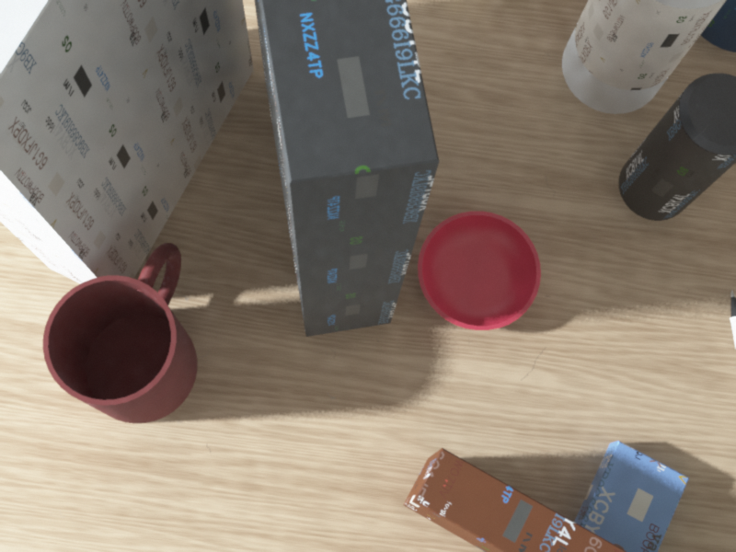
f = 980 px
From where the picture was taken, the spot at <498, 87> is about 726 millimetres away.
From where the picture was taken, the spot at <33, 291> is about 673 millimetres away.
From where the picture was taken, the mug @ <123, 343> is about 662 millimetres away.
